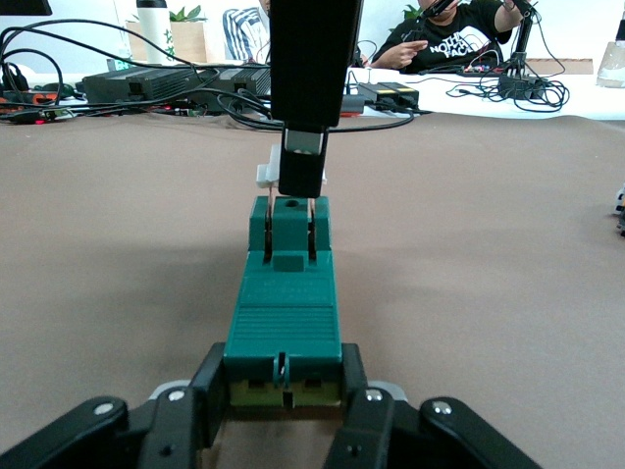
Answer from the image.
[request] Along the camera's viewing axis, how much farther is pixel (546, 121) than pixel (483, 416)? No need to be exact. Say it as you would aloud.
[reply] Four hundred forty-five millimetres
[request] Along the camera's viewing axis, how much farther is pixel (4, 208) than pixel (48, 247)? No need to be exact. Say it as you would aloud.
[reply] Fifty-five millimetres
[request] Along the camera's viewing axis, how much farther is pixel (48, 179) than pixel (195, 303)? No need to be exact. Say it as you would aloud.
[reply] One hundred sixty-eight millimetres
